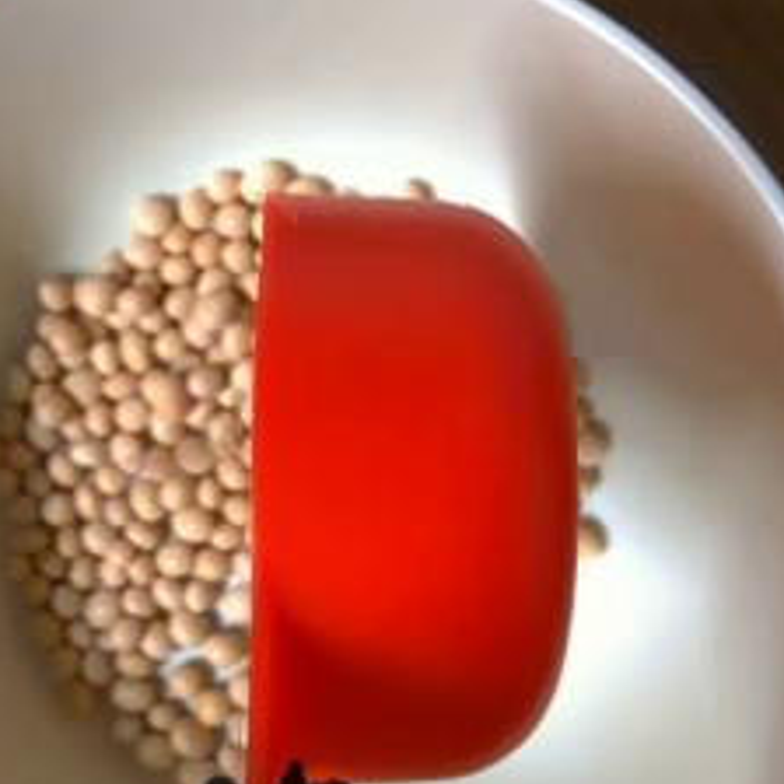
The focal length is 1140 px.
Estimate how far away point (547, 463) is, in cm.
10.0
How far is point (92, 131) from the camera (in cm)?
18.4
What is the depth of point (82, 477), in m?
0.216
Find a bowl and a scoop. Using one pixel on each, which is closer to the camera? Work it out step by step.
Bowl: pixel (190, 43), depth ≈ 16.5 cm
Scoop: pixel (418, 376), depth ≈ 9.8 cm
Compare the depths: 9.8 < 16.5
Answer: scoop
